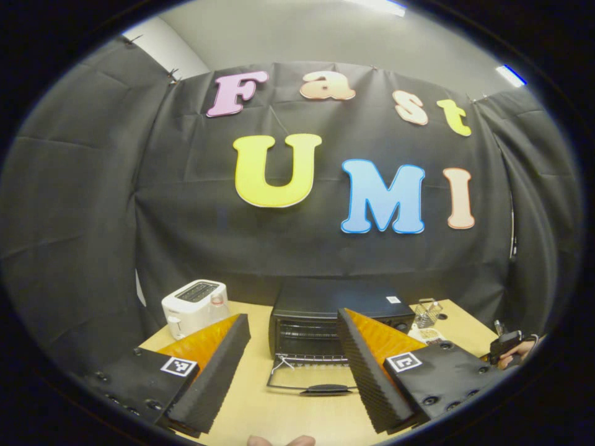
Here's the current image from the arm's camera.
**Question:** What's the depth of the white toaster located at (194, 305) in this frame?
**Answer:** approximately 17.6in

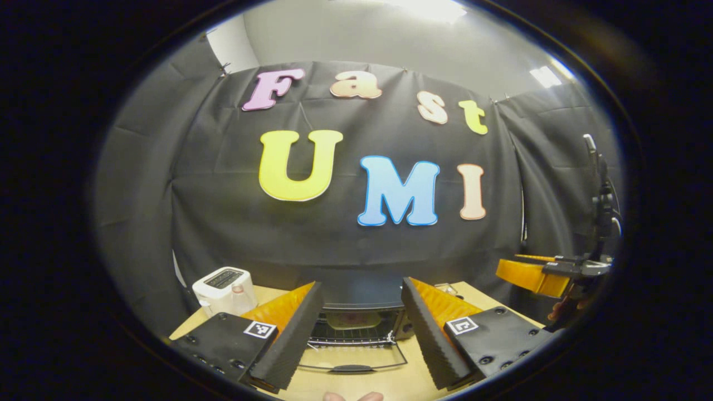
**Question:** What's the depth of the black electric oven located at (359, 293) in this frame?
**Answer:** approximately 16.3in

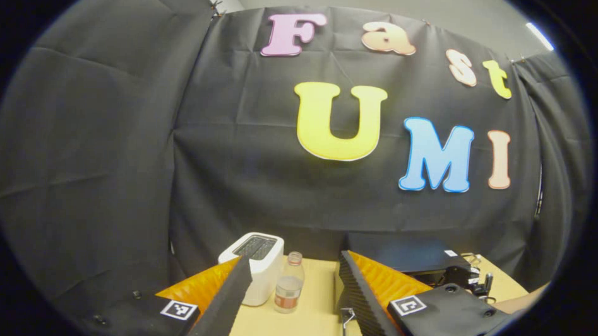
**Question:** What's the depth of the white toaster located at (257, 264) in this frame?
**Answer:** approximately 17.6in

